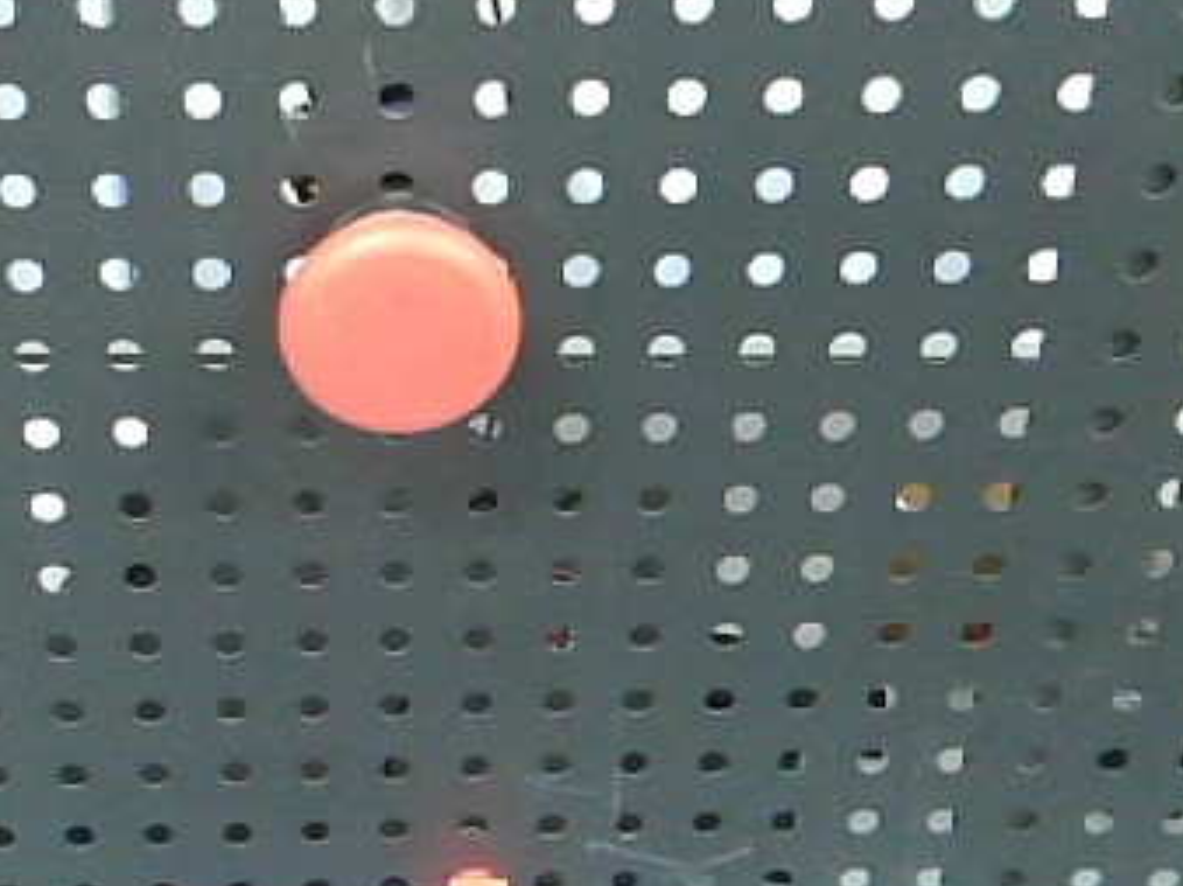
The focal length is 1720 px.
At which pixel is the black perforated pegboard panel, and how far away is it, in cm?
(743, 362), 30.0 cm
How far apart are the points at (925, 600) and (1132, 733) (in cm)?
5.6
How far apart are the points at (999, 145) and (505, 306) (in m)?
0.088
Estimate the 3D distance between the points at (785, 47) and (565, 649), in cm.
12.3
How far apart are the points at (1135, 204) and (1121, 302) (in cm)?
1.8
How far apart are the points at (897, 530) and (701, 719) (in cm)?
5.5
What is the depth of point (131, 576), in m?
0.319
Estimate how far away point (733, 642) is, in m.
0.329
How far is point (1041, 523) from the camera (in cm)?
32.0
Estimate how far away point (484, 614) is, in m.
0.325
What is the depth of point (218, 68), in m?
0.277
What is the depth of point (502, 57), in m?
0.276
